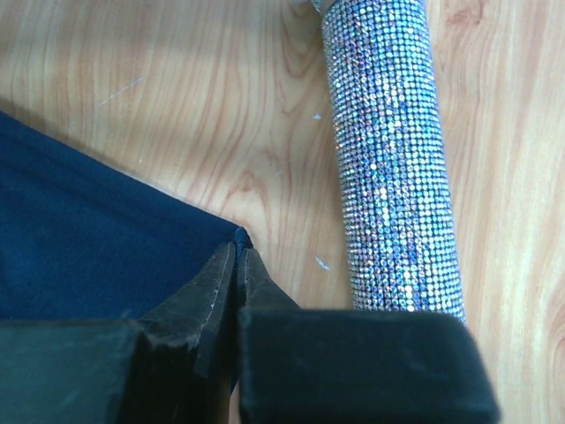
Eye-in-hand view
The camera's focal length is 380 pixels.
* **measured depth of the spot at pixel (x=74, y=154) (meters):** 0.140
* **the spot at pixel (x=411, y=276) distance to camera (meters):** 0.131
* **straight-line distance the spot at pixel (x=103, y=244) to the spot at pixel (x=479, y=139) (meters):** 0.176
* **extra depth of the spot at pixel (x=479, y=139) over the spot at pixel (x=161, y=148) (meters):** 0.036
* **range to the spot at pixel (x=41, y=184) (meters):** 0.138
